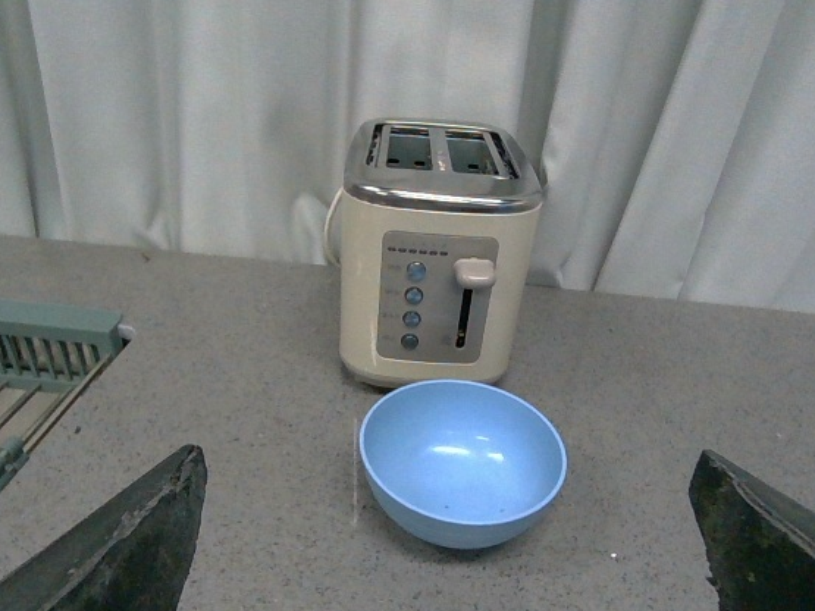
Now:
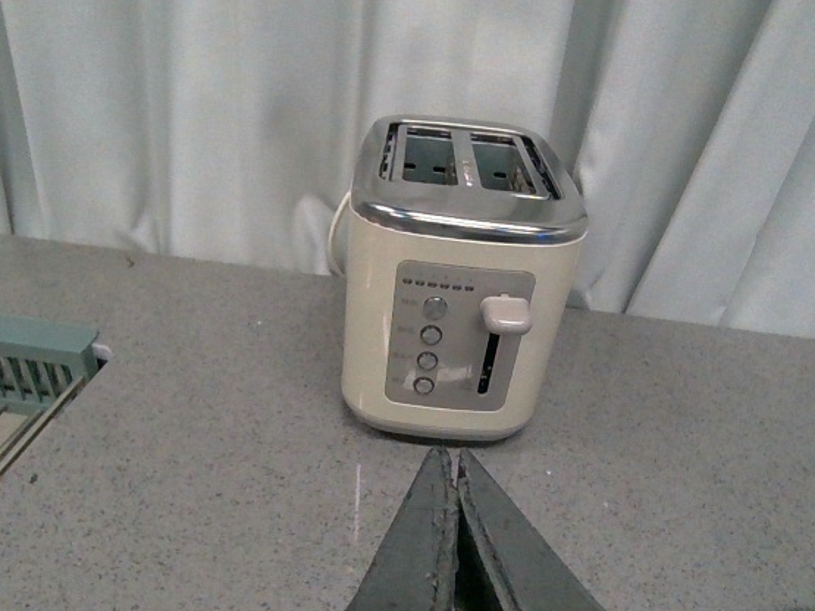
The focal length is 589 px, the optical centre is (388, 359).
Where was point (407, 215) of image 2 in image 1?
[390, 192]
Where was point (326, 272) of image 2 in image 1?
[323, 262]
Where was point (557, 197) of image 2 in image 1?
[516, 177]
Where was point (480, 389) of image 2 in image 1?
[458, 344]
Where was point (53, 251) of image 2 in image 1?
[75, 251]
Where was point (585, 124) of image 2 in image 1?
[547, 120]
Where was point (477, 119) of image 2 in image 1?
[453, 120]
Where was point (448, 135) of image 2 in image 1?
[426, 133]
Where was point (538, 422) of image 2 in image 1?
[512, 379]
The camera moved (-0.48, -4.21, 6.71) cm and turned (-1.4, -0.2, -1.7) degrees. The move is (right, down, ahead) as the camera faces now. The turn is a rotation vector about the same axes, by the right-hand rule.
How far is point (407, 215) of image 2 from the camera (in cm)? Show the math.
In image 1: (390, 192)
Lens distortion: small
Corrected for the turn = (390, 192) rotated by (1.4, 0.2, 1.7) degrees = (397, 177)
Disparity in y = 177 − 215 = -38 px
Pixels from centre = 177 − 359 = -182 px
Depth = (focal length × move down − pixels from centre × move ahead) ÷ disparity = (589 × (-4.21) − (-182) × 6.71) ÷ (-38) = (-2479.69 − (-1221.22)) ÷ (-38) = -1258.47 ÷ (-38) = 33.1 cm
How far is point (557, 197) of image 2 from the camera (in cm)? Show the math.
In image 1: (516, 177)
Lens distortion: small
Corrected for the turn = (516, 177) rotated by (1.4, 0.2, 1.7) degrees = (525, 165)
Disparity in x = 525 − 557 = -32 px
Pixels from centre = 525 − 388 = 137 px
Depth = (focal length × move right − pixels from centre × move ahead) ÷ disparity = (589 × (-0.48) − 137 × 6.71) ÷ (-32) = (-282.72 − 919.27) ÷ (-32) = -1201.99 ÷ (-32) = 37.6 cm
